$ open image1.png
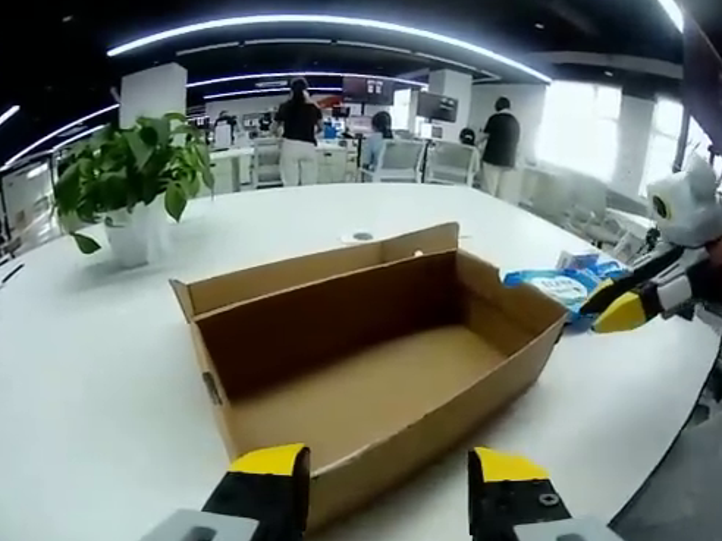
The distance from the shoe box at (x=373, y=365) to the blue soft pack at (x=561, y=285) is 319 mm.
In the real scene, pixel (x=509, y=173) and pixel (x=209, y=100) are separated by 5657 mm, point to point.
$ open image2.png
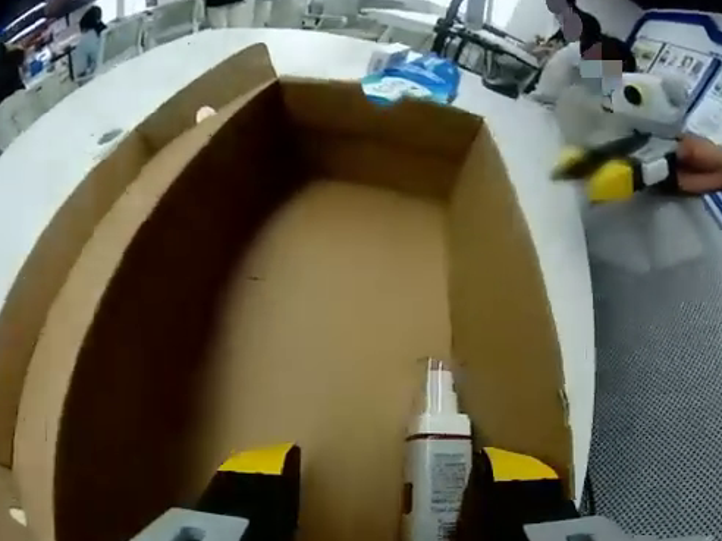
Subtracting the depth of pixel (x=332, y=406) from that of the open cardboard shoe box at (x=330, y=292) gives 41 mm.
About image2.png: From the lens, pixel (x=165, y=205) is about 115 mm away.
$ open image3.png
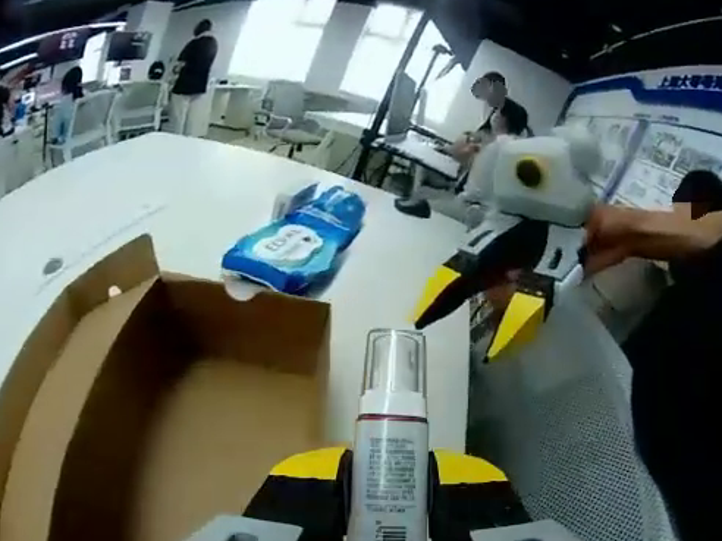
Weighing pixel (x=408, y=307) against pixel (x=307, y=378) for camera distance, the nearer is pixel (x=307, y=378).
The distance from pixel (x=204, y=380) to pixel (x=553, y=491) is 337 mm.
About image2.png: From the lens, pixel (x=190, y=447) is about 123 mm away.
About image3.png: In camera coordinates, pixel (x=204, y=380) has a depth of 246 mm.
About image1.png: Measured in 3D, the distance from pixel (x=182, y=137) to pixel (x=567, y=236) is 1028 mm.
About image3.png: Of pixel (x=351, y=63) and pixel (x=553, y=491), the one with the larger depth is pixel (x=351, y=63).
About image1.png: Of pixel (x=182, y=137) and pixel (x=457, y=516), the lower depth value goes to pixel (x=457, y=516).
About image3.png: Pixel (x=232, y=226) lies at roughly 474 mm from the camera.
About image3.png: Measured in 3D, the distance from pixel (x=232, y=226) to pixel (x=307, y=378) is 307 mm.
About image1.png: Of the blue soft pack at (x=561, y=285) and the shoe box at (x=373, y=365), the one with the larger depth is the blue soft pack.
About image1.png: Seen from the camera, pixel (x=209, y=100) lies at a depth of 5032 mm.
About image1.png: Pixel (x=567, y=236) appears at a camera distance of 775 mm.
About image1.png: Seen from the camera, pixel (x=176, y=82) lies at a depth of 4002 mm.
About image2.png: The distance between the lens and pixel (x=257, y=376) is 153 mm.
